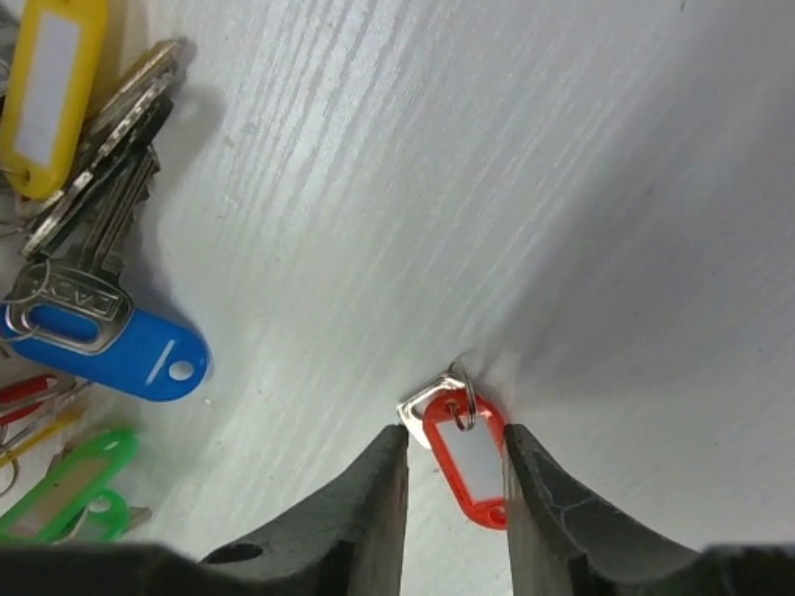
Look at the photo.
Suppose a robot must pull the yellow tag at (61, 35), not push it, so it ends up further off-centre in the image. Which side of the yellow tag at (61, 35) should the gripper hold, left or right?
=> Left.
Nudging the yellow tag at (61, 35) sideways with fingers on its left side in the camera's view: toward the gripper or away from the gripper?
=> Toward the gripper.
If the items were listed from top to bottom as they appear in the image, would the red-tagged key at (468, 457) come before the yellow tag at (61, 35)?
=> No.
